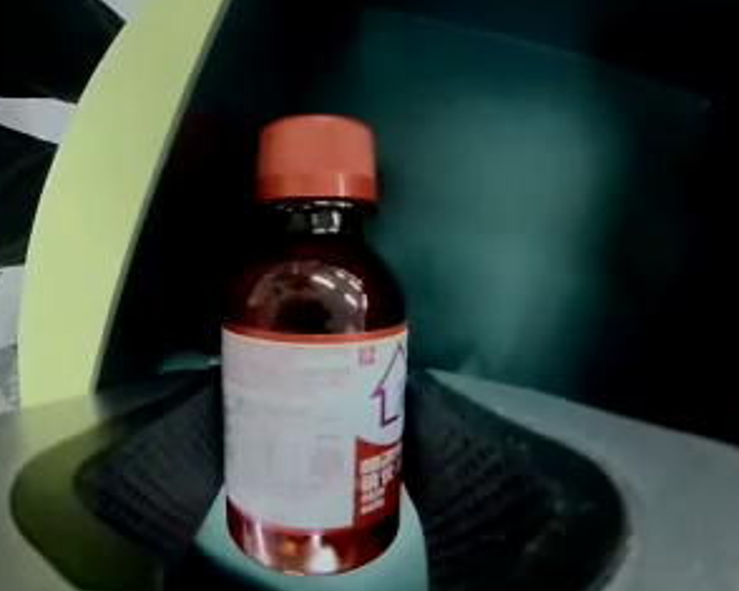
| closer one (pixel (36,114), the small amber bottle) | the small amber bottle |
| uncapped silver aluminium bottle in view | nope |
